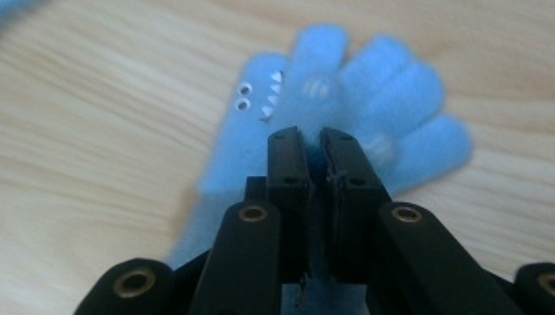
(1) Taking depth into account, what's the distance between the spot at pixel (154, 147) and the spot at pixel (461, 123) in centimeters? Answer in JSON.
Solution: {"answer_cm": 11.4}
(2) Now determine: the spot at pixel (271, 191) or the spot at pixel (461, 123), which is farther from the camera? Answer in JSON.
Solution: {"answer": "spot at pixel (461, 123)"}
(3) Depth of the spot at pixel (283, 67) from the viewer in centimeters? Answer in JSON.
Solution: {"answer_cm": 12.0}
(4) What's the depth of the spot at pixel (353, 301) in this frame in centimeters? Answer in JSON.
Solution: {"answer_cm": 8.5}
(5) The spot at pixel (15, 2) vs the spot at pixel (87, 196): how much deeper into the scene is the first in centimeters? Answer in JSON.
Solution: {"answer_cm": 2.9}
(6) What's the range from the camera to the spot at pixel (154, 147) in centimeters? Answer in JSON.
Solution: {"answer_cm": 13.1}
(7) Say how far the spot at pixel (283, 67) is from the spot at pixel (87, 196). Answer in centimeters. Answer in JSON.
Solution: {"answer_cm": 8.2}
